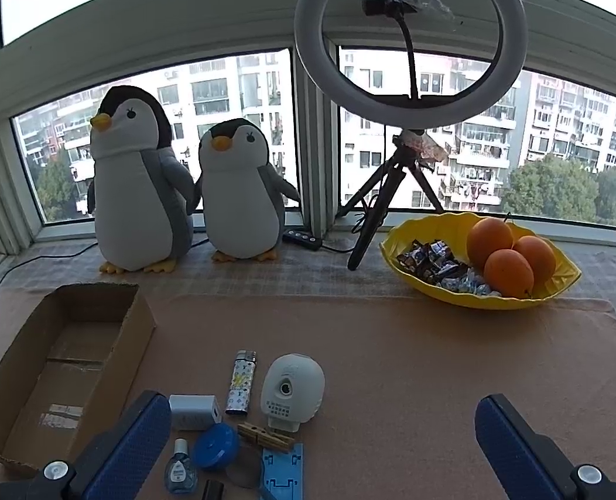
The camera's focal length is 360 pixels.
Q: Which is more close to camera, the blue phone stand at (283, 483) or the surface at (587, 376)?
A: The blue phone stand at (283, 483)
Q: What is the true 3D distance from the surface at (214, 30) to the surface at (585, 52), in millimetres? No need to be exact.
A: 551 millimeters
Q: Tell me the distance between the camera and the patterned lighter at (242, 381). Use millimetres. No need to be exact.
A: 354 millimeters
Q: How far apart, point to point, are the empty cardboard box at (56, 381) and the patterned lighter at (242, 381), in millimetres? No need to be exact.
A: 252 millimeters
Q: depth from camera for the clothespin at (264, 435)
Use millimetres. No need to be exact.
A: 288 millimeters
Q: which one closer to camera, the blue round case at (215, 447) or the empty cardboard box at (56, 381)?
A: The blue round case
Q: Camera distance of the white charger at (192, 411), in millimetres? No need to be exact.
A: 298 millimeters
